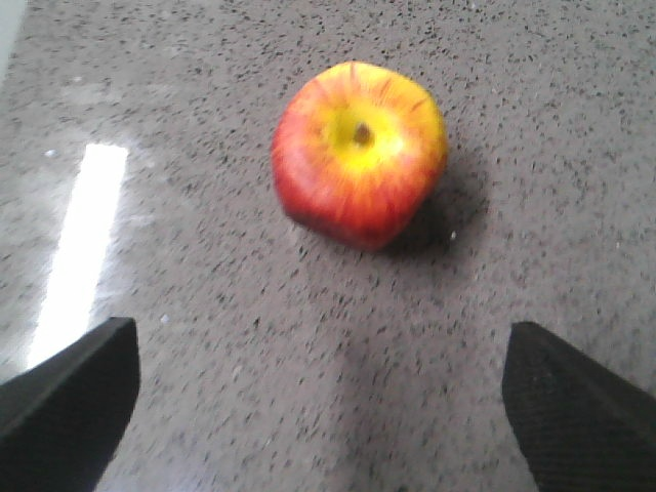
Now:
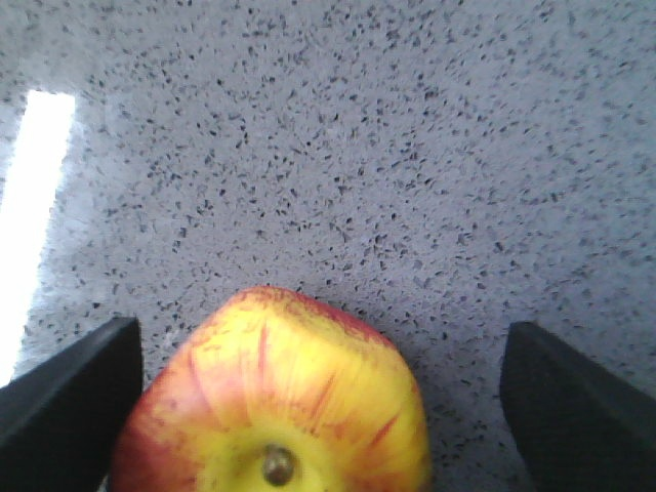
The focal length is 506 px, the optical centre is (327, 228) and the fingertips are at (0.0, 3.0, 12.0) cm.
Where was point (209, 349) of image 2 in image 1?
[324, 73]
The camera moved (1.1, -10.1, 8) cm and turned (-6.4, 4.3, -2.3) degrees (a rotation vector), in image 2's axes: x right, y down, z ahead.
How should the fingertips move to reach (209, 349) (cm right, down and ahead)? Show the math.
In image 1: (324, 73)
Lens distortion: small
Without the rotation = (324, 73) rotated by (6.4, -4.3, 2.3) degrees = (293, 7)
Disparity in y = 7 − 349 = -342 px
Pixels from centre = 7 − 228 = -221 px
Depth = (focal length × move down − pixels from centre × move ahead) ÷ disparity = (506 × (-10.1) − (-221) × 8) ÷ (-342) = (-5110.6 − (-1768)) ÷ (-342) = -3342.6 ÷ (-342) = 9.8 cm
Right of the camera = (x − centre x) × depth ÷ focal length = (209 − 327) × 9.8 ÷ 506 = -2.3 cm
Down from the camera = (y − centre y) × depth ÷ focal length = (349 − 228) × 9.8 ÷ 506 = 2.3 cm
Offset = (right, down, depth) − fingertips = (-2.3, 2.3, 9.8) − (0.0, 3.0, 12.0) = (-2.3, -0.7, -2.2) cm
Would the fingertips close on that exact spot? maybe
